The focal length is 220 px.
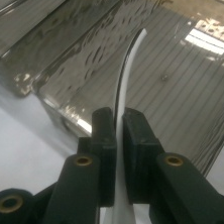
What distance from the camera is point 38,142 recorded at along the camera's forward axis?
0.243 metres

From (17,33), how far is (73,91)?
137 millimetres

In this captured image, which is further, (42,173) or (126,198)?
(42,173)

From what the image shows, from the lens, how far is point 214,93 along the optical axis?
10.66 inches

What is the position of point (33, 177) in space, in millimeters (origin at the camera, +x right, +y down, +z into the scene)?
(-83, 69, 227)

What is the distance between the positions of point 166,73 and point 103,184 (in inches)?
9.07

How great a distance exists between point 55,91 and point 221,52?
22.2cm

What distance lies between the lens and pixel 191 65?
0.288 meters

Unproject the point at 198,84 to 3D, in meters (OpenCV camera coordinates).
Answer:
(0.105, -0.034, 0.276)

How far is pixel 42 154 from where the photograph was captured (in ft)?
0.777

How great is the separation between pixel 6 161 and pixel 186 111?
21.1 cm

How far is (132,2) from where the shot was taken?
262 millimetres

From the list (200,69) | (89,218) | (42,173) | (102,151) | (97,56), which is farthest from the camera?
(200,69)

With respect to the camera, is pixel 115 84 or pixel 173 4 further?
pixel 173 4

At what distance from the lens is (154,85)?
0.275 metres

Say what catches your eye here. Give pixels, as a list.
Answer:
- white plastic spoon (124, 84)

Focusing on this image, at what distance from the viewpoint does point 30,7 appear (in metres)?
0.333

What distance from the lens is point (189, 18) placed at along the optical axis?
1.056ft
